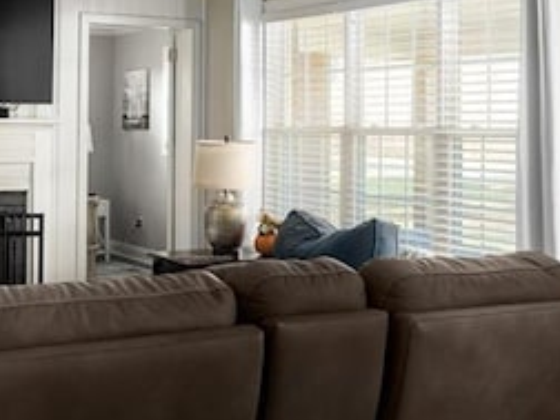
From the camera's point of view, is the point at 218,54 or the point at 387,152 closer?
the point at 387,152

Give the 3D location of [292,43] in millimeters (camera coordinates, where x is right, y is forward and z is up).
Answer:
(77, 6417, 1076)

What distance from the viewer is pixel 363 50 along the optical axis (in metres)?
5.80

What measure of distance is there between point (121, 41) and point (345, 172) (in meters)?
4.29

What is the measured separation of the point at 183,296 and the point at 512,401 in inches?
37.6

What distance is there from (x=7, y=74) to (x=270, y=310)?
4496 millimetres

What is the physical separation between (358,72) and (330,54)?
32 centimetres

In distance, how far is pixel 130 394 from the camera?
85.1 inches

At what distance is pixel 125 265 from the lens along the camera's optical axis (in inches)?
357

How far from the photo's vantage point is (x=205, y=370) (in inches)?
88.2

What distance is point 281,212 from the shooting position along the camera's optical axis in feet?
21.6

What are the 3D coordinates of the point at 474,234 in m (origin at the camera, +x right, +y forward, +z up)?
(0.95, 5.00, -0.12)

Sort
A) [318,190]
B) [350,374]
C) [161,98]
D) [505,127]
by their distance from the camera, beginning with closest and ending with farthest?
[350,374], [505,127], [318,190], [161,98]

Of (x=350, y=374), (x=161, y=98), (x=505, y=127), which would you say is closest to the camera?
(x=350, y=374)

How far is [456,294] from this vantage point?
2593 millimetres

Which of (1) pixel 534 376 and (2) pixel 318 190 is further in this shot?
(2) pixel 318 190

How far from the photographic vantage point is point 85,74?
6761 millimetres

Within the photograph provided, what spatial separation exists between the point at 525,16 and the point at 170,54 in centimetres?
342

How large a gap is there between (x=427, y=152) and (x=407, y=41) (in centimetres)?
62

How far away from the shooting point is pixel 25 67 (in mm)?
6446

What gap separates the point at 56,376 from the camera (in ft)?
6.78

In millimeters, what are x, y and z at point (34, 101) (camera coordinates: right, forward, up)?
(-1616, 6494, 716)

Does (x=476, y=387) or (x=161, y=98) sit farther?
(x=161, y=98)
